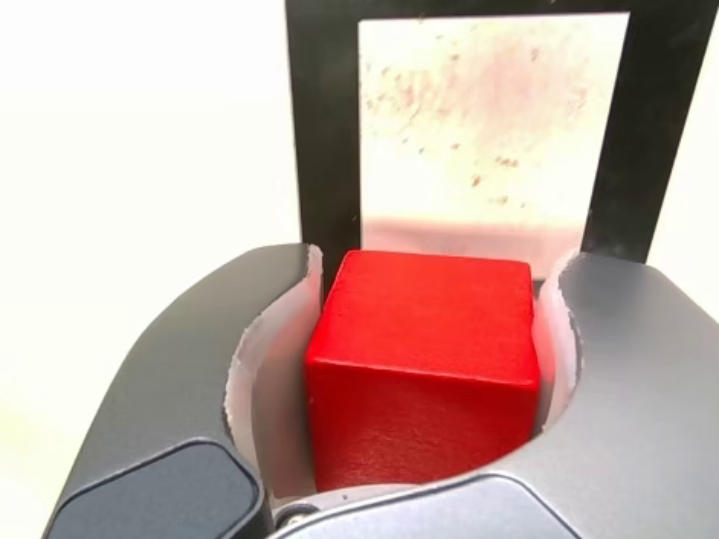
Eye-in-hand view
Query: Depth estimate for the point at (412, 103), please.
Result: 15.5 centimetres.
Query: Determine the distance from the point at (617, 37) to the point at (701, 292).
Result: 7.7 centimetres.
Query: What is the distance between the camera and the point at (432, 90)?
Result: 15.3 centimetres.
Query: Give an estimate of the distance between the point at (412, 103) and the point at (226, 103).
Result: 4.9 centimetres.
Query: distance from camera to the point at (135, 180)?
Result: 17.3 centimetres.
